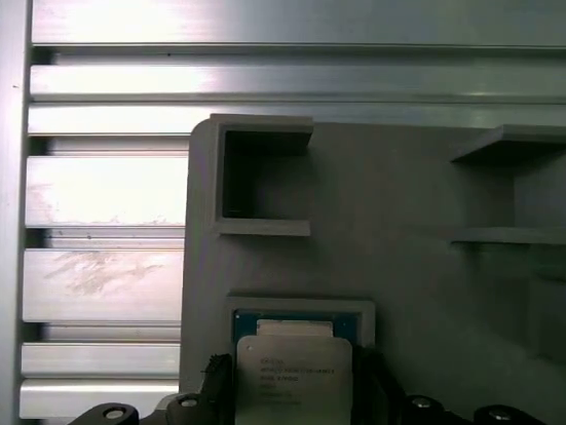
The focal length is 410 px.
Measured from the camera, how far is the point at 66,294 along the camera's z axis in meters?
0.170

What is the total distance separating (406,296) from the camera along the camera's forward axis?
166mm

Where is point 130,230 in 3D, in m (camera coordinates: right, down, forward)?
(-0.065, 0.008, 0.172)

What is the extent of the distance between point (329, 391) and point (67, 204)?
131 millimetres

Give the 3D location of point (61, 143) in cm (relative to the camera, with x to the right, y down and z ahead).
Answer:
(-9.7, -3.0, 17.4)

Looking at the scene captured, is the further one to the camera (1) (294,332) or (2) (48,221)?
(2) (48,221)

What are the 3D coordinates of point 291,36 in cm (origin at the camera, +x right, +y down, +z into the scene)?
(0.4, -7.7, 17.8)

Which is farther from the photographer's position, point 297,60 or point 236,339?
point 297,60

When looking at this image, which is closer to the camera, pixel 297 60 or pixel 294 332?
pixel 294 332

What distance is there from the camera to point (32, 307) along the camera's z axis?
0.169 m

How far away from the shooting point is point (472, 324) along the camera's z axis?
0.167 m

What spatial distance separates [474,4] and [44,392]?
9.86 inches

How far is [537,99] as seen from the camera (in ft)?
0.590

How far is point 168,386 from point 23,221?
0.094 meters

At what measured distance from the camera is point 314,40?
178mm

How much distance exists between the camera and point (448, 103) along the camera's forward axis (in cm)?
17.9

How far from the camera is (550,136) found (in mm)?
133

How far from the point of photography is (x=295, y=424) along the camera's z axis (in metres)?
0.146

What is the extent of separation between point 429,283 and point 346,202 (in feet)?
0.155

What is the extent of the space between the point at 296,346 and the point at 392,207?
0.068 m
